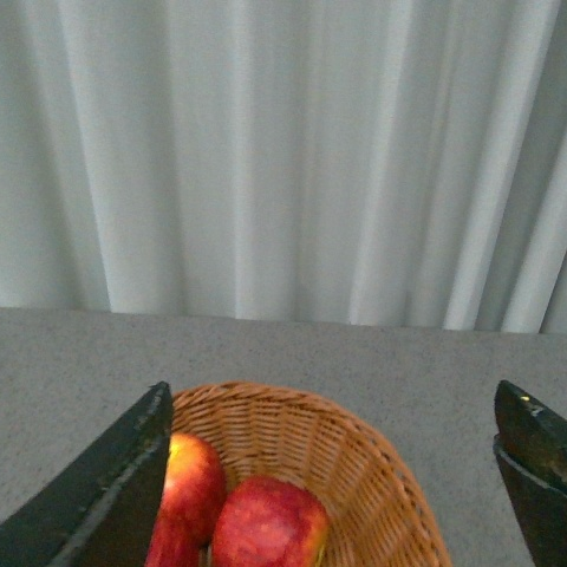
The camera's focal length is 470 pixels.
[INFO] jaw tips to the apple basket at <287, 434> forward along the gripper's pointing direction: 18.7cm
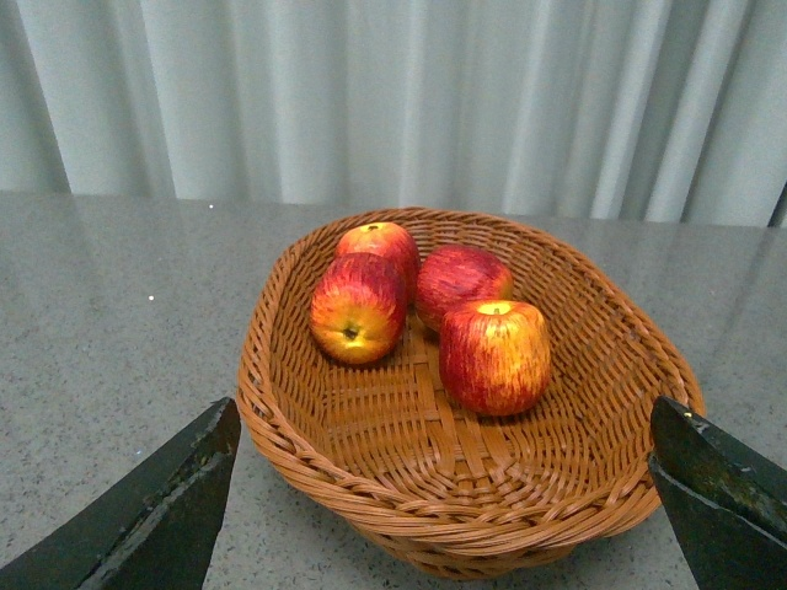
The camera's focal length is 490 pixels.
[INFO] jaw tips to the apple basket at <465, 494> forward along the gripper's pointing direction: 9.0cm
